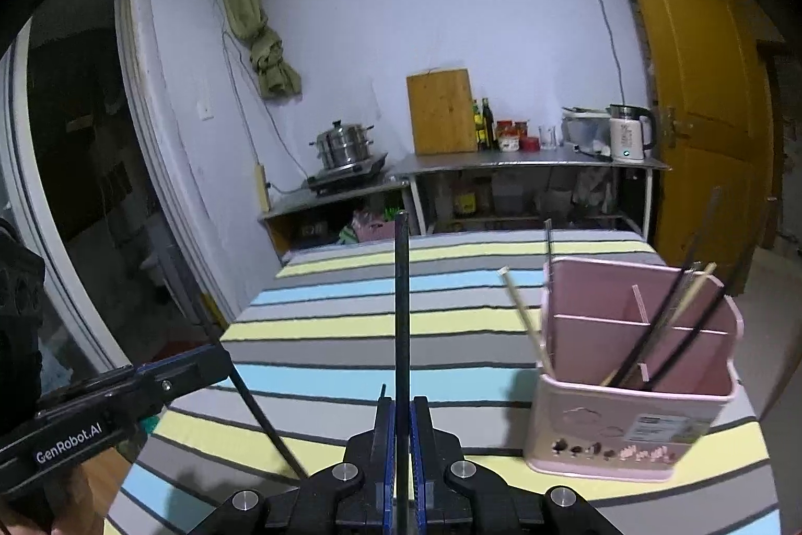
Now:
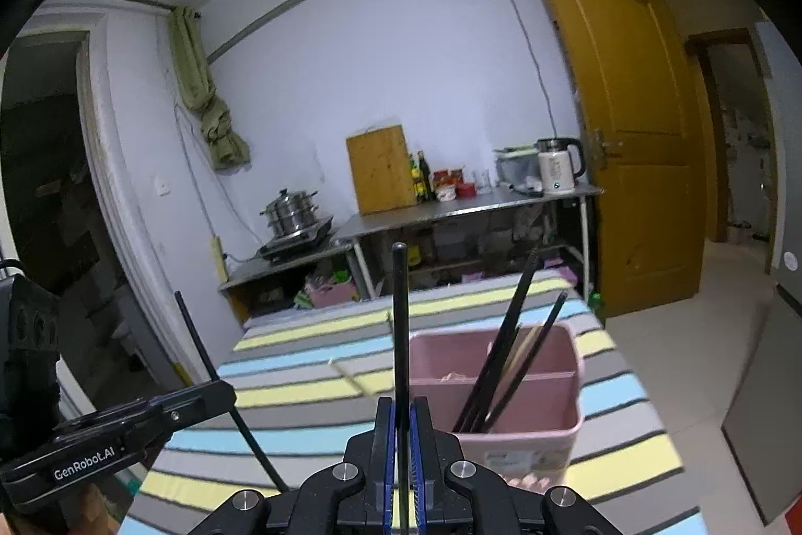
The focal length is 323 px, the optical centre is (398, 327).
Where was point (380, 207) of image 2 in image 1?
[437, 149]
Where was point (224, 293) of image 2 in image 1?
[264, 223]
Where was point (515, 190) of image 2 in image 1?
[581, 151]
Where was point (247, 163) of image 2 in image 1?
[298, 94]
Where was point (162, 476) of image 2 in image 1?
[183, 417]
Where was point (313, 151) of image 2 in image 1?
[371, 87]
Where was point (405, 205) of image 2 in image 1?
[465, 150]
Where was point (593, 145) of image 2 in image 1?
[664, 121]
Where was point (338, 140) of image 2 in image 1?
[398, 78]
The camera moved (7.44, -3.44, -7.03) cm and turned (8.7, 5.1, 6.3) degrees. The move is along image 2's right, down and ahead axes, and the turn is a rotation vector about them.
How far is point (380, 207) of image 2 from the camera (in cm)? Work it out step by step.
In image 1: (437, 149)
Lens distortion: too large to triangulate
Estimated depth: about 162.2 cm
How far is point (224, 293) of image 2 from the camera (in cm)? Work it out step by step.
In image 1: (264, 223)
Lens distortion: too large to triangulate
Estimated depth: about 147.5 cm
